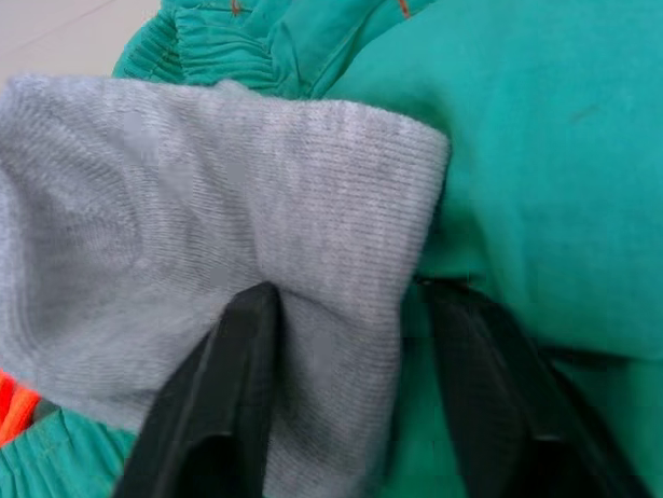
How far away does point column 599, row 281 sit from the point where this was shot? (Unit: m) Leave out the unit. 0.06
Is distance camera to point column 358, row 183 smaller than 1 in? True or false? False.
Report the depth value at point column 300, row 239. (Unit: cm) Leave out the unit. 8
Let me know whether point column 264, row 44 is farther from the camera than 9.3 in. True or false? False.
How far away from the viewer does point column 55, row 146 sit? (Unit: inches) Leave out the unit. 4
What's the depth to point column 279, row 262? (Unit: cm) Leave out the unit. 9
